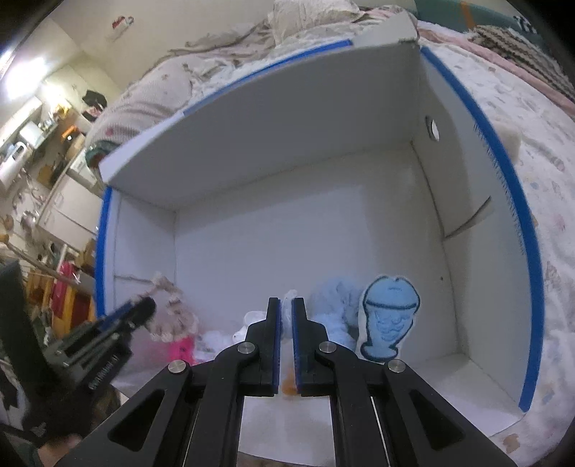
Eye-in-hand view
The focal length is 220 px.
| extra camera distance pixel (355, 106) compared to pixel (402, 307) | 23 millimetres |
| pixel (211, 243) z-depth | 259 millimetres |
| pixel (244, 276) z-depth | 232 millimetres |
